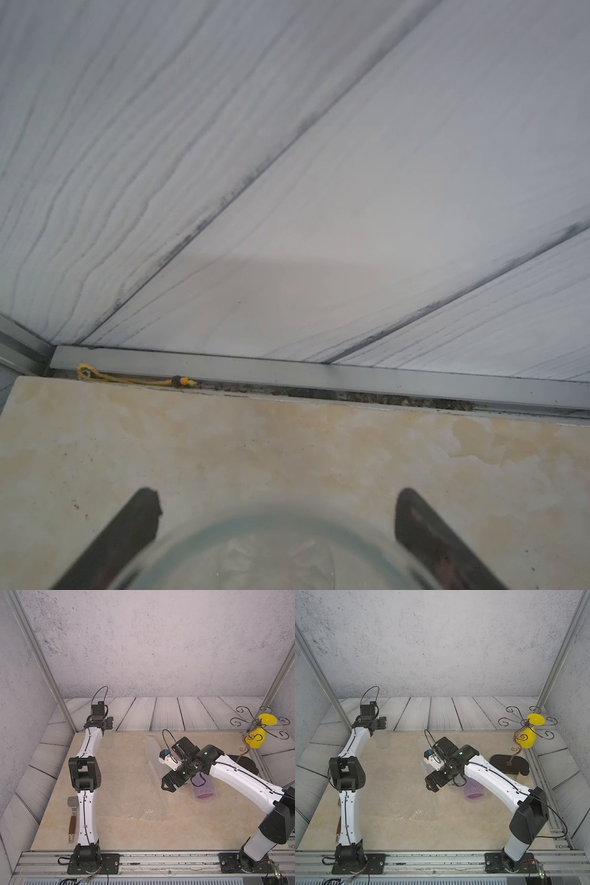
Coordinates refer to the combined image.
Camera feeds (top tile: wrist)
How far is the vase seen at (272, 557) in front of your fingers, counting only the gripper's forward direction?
about 2.3 inches

